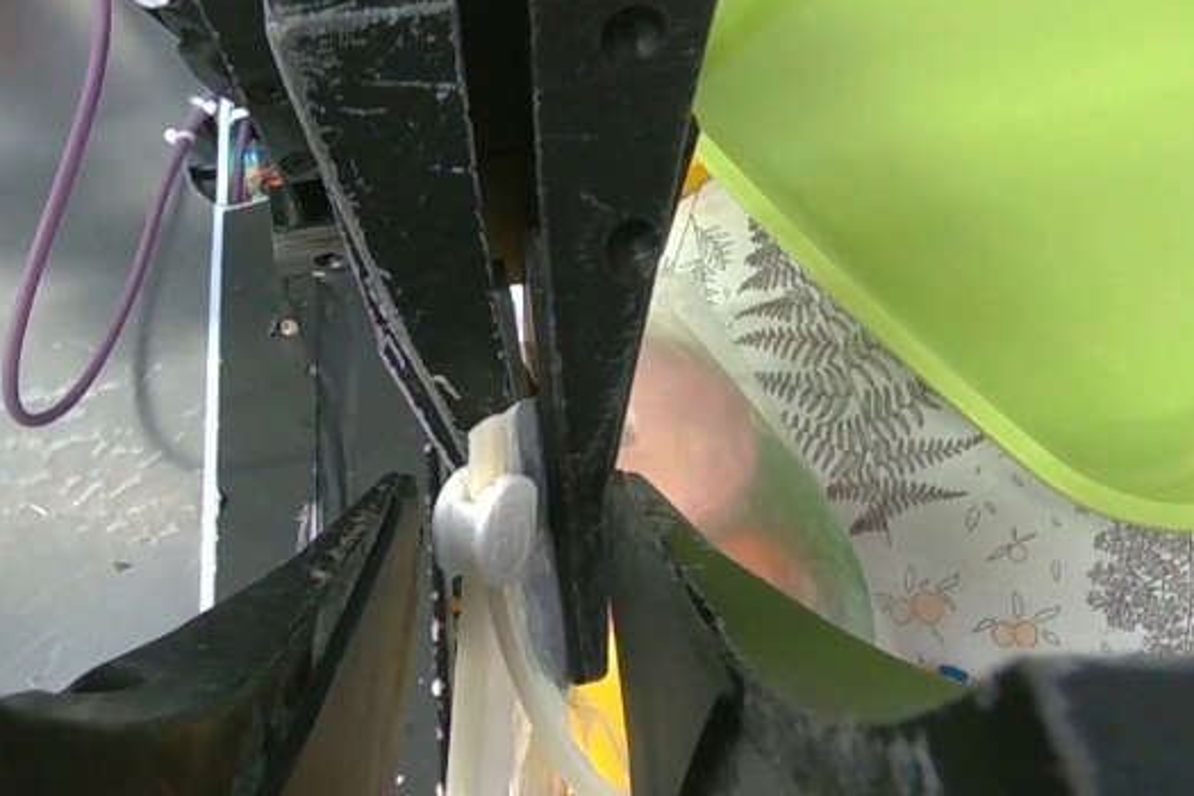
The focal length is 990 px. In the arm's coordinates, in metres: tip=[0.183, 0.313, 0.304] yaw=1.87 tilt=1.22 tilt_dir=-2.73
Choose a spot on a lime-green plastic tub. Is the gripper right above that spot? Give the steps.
Lime-green plastic tub: at (1085, 87)
Going straight down, the gripper lands at: (511, 491)
Gap right in the image ≈ 0.171 m
Gap up in the image ≈ 0.227 m
Image right, in the arm's axes = (cos(yaw), sin(yaw)) = (cos(1.87), sin(1.87)) = (-0.295, 0.956)
Image up, in the arm's axes = (-sin(yaw), cos(yaw)) = (-0.956, -0.295)
Move = gap right × image right + gap up × image up = 0.171 × (-0.295, 0.956) + 0.227 × (-0.956, -0.295) = (-0.267, 0.097) m
Goal = tip + move = (0.183, 0.313) + (-0.267, 0.097) = (-0.084, 0.410) m
Distance to move = √((-0.267)² + 0.097²) = 0.284 m
Lined up (within 0.02 m)? 0.284 ≥ 0.02, so no
